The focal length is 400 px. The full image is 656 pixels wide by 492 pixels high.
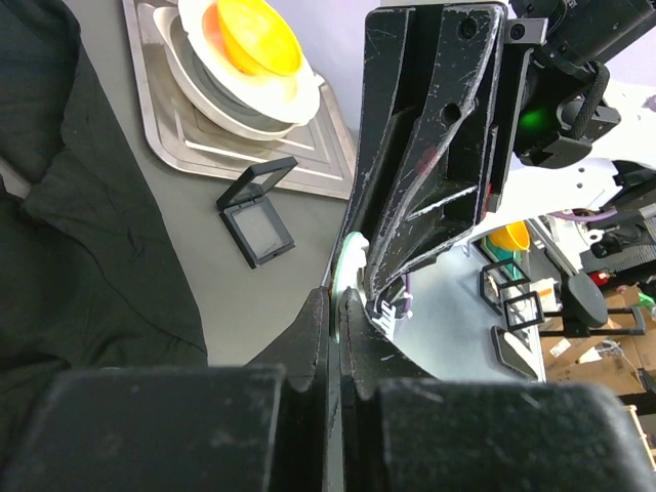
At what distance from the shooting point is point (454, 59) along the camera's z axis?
6.18 inches

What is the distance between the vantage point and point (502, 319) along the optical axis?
0.806 meters

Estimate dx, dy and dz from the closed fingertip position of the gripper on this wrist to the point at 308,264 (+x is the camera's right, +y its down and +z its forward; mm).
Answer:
(-31, 3, 334)

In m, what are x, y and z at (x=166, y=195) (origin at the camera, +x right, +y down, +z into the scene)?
(-0.160, -0.049, 0.382)

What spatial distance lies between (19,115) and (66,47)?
96 mm

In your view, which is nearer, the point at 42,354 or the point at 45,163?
the point at 42,354

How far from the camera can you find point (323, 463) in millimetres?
70

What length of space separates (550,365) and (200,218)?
119.71 inches

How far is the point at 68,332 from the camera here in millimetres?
249

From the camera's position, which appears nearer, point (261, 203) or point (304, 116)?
point (261, 203)

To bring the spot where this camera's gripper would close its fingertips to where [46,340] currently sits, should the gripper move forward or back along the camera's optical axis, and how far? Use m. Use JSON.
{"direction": "forward", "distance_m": 0.089}

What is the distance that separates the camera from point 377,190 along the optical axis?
169 millimetres

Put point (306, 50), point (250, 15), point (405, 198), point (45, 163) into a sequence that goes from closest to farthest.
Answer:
1. point (405, 198)
2. point (45, 163)
3. point (250, 15)
4. point (306, 50)

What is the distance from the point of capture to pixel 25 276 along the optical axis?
25.3 cm

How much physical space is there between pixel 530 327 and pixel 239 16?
803 millimetres

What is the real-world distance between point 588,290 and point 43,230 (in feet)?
6.447

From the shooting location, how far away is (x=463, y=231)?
0.642ft

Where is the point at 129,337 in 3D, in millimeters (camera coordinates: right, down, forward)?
(-152, 68, 296)

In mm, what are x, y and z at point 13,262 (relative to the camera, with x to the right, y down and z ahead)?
(-205, 10, 254)

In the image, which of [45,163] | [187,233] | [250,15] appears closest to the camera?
[45,163]

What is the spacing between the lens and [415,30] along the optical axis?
17.1cm

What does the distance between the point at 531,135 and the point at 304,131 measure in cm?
38.5

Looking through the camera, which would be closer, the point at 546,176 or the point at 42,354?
the point at 42,354

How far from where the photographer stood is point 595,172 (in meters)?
0.434

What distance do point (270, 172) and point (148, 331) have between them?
0.597 ft

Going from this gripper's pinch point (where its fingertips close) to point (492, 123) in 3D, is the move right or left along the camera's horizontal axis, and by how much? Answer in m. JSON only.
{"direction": "right", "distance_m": 0.073}

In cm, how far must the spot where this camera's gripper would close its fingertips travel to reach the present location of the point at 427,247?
6.2
